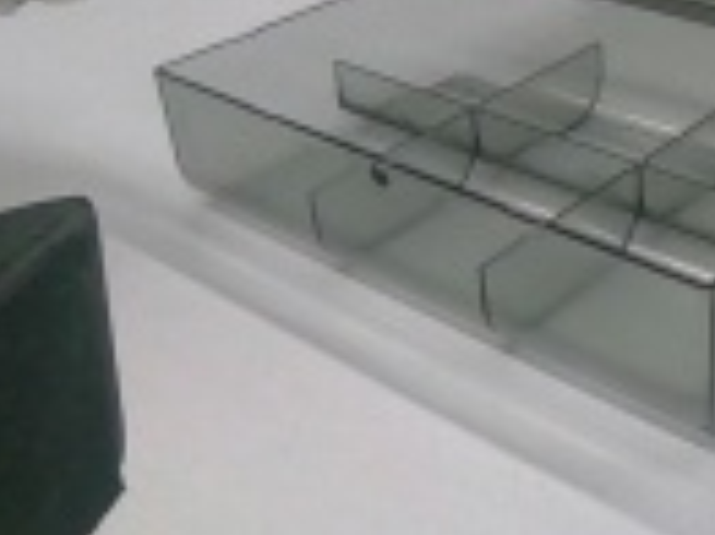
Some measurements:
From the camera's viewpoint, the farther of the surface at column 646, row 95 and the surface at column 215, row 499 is the surface at column 646, row 95.
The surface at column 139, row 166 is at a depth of 38.9 cm.
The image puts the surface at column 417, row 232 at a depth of 27.9 cm.
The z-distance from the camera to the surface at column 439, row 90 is 41.0 cm.
